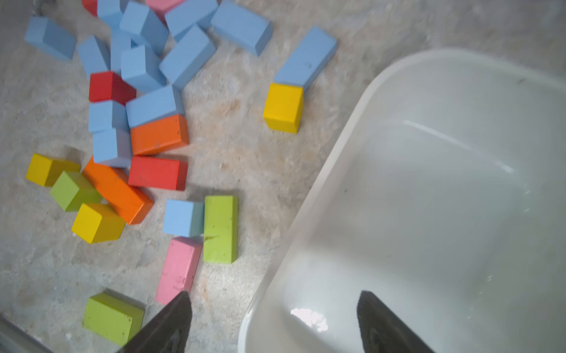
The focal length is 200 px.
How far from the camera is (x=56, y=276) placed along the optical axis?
247mm

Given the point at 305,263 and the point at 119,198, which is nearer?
the point at 305,263

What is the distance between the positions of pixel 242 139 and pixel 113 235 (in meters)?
0.18

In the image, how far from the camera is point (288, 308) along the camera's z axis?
186 mm

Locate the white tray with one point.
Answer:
[361, 100]

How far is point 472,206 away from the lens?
0.544 feet

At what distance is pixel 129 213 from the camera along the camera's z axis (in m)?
0.22

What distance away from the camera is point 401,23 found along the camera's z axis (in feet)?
0.64

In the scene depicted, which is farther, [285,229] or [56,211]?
[56,211]

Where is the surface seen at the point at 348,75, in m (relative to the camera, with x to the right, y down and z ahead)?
(0.075, -0.105, 0.200)

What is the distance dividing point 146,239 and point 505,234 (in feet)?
1.11

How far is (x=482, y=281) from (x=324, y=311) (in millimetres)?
128

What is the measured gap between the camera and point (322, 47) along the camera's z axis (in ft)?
0.64

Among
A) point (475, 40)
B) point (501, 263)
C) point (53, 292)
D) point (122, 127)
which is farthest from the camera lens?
point (53, 292)

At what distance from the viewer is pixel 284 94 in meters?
0.18

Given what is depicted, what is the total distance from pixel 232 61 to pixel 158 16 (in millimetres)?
110

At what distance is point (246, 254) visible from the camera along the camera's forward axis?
203 millimetres

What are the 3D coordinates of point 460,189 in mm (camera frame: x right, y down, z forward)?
(159, 2, 169)
